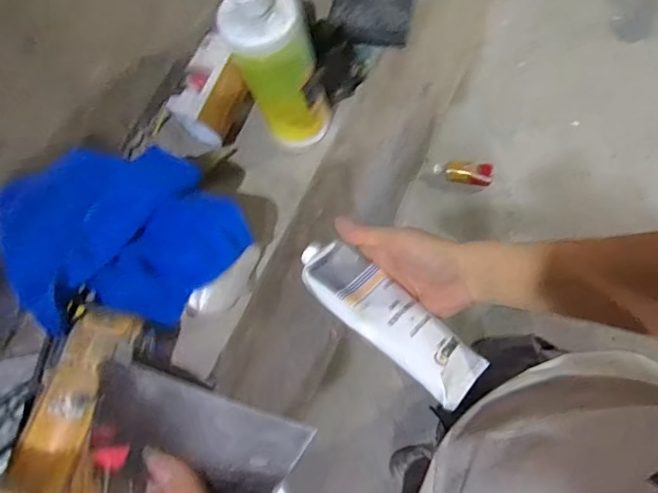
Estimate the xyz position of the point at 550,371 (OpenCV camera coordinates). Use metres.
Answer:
(0.234, 0.130, 0.487)

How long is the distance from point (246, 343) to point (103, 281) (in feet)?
0.678

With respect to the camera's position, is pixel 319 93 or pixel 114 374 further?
pixel 319 93

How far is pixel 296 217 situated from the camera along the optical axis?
664 millimetres

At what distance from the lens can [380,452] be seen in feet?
4.230

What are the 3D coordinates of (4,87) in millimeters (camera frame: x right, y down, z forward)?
(-307, -154, 502)

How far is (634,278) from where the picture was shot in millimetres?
355

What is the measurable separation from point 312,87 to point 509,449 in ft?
1.476

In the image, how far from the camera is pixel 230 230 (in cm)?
56.3

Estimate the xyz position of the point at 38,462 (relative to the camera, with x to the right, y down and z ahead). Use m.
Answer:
(-0.269, 0.203, 0.498)

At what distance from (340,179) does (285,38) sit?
0.970ft

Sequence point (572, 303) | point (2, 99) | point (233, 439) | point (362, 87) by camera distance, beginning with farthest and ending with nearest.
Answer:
point (362, 87) → point (2, 99) → point (572, 303) → point (233, 439)

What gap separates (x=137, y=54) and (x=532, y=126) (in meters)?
1.357

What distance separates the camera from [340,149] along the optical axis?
72.3 centimetres

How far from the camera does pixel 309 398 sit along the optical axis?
1331 mm

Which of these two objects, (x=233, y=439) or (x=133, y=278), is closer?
(x=233, y=439)

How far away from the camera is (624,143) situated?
1476 millimetres

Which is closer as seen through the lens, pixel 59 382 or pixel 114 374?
pixel 114 374

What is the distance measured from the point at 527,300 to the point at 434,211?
3.589ft

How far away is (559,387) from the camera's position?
0.450 metres

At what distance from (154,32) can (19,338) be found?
41.1cm

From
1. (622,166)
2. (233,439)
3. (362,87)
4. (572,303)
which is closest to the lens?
(233,439)

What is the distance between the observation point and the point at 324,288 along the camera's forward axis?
44.4cm
